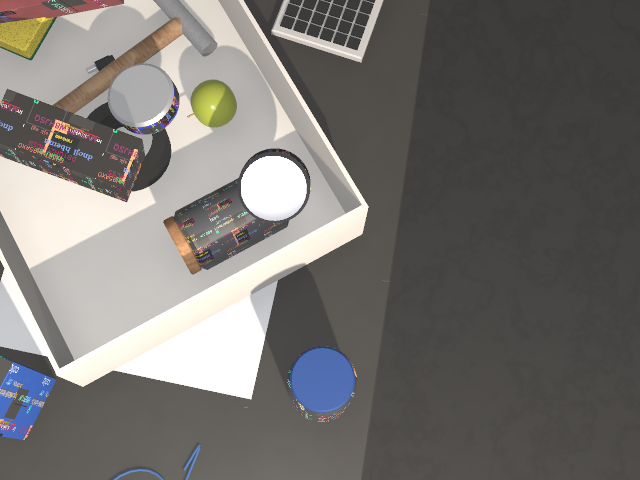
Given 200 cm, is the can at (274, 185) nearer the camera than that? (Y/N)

Y

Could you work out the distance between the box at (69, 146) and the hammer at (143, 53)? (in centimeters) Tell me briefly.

Roughly 22.8 cm in a straight line.

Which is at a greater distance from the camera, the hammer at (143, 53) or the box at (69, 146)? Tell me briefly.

The hammer is more distant.

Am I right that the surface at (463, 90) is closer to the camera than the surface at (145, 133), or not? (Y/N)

N

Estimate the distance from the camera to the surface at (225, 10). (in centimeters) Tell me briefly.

Depth: 123.7 cm.

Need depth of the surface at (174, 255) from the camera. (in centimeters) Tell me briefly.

Around 115.3 cm.

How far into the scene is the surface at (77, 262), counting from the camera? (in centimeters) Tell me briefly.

Looks like 114.9 cm.

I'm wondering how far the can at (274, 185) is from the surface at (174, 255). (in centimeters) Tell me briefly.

Approximately 19.1 cm.

